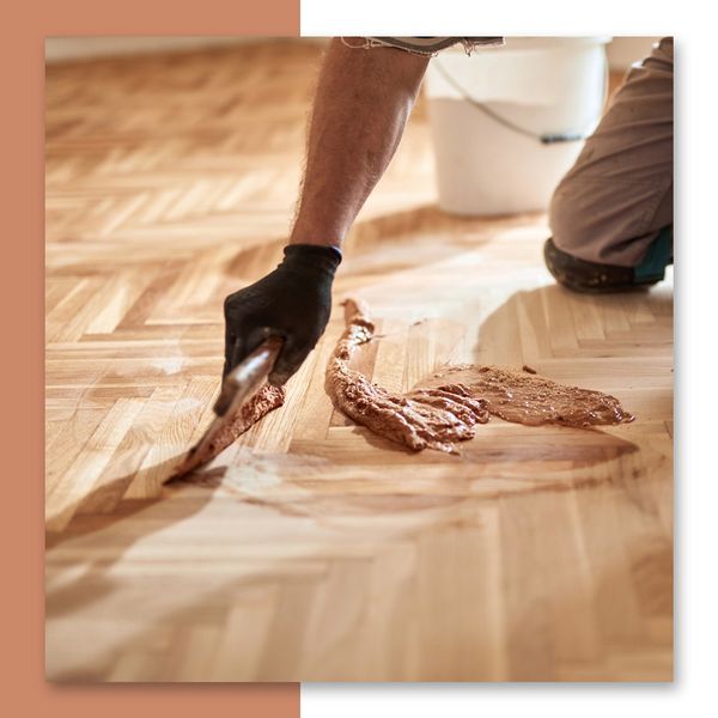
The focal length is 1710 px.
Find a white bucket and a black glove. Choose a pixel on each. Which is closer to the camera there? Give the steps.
White bucket: at (512, 119), depth ≈ 274.7 cm
Black glove: at (283, 309), depth ≈ 181.9 cm
Depths: 181.9 < 274.7
Closer: black glove
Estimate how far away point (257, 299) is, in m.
1.82
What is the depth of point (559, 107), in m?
2.75
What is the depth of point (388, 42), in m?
1.89
